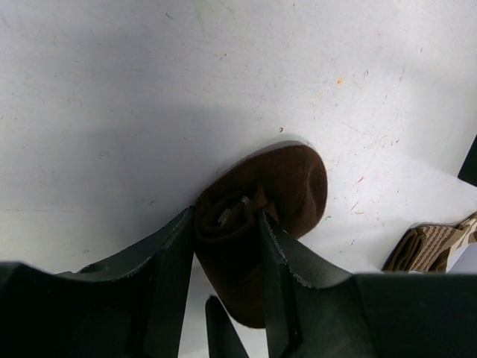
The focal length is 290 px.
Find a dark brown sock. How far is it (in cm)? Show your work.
Position in the image: (282, 182)
Edge pixels: (216, 291), (292, 145)
Apparent size = √((292 - 216)² + (291 - 145)²) = 165 px
Real size ≈ 8.9 cm
Distance from the camera = focal length × real size / apparent size = 290 × 8.9 / 165 = 15.6 cm
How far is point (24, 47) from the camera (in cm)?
8.5
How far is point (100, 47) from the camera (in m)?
0.095
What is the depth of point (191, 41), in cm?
10.9
